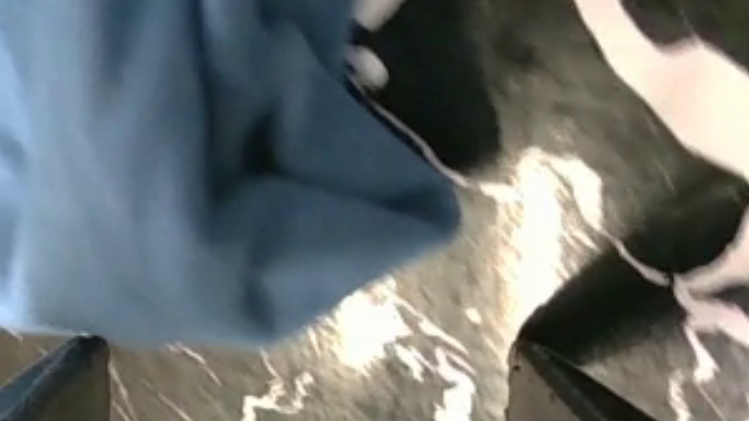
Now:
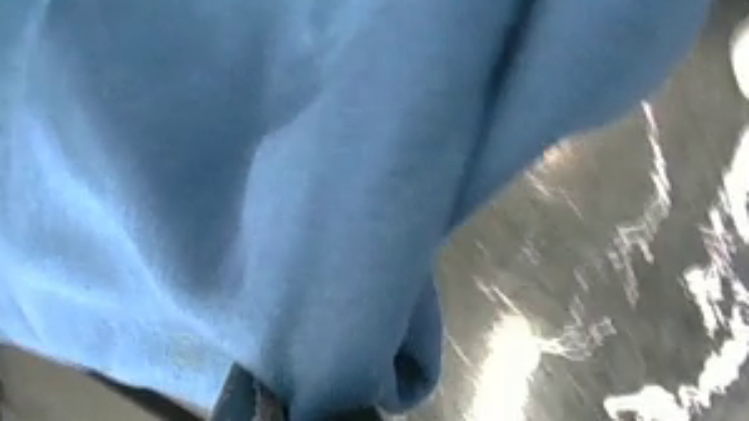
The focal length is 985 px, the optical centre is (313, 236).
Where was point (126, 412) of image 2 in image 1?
out of view
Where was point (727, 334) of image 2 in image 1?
[442, 382]
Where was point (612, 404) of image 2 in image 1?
out of view
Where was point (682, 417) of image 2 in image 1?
out of view
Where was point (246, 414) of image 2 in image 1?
on the gripper
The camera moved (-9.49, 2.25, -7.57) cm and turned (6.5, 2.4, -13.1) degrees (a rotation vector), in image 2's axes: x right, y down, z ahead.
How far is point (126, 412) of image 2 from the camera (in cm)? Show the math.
Same point in image 1: out of view, so can't triangulate
Depth ≈ 43.3 cm
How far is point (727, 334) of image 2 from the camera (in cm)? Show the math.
Same point in image 1: (442, 382)
Lens distortion: small
Corrected for the turn = (442, 382) rotated by (-6.5, -2.4, 13.1) degrees = (353, 518)
Shift in x = 353 − 727 = -374 px
Pixels from centre = 353 − 313 = 40 px
Depth = (focal length × move right − pixels from centre × move ahead) ÷ shift = (985 × (-9.49) − 40 × (-7.57)) ÷ (-374) = (-9347.65 − (-302.8)) ÷ (-374) = -9044.85 ÷ (-374) = 24.2 cm
